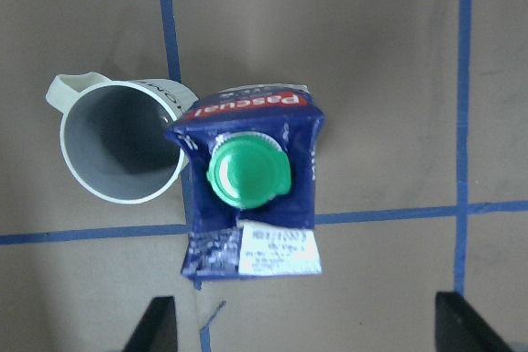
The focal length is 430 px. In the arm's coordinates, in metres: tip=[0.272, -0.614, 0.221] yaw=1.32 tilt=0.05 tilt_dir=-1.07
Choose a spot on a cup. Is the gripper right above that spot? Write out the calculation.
Cup: pixel (117, 153)
Going straight down, the gripper lands at: (301, 278)
Offset right in the picture ≈ -0.141 m
Offset up in the picture ≈ 0.031 m
Picture right, in the arm's axes = (cos(yaw), sin(yaw)) = (cos(1.32), sin(1.32)) = (0.248, 0.969)
Picture up, in the arm's axes = (-sin(yaw), cos(yaw)) = (-0.969, 0.248)
Move = offset right * picture right + offset up * picture up = -0.141 * (0.248, 0.969) + 0.031 * (-0.969, 0.248) = (-0.065, -0.129) m
New position = tip + move = (0.272, -0.614) + (-0.065, -0.129) = (0.207, -0.743) m
Length of the move = sqrt((-0.065)^2 + (-0.129)^2) = 0.144 m
Lined up (within 0.02 m)? 0.144 >= 0.02, so no
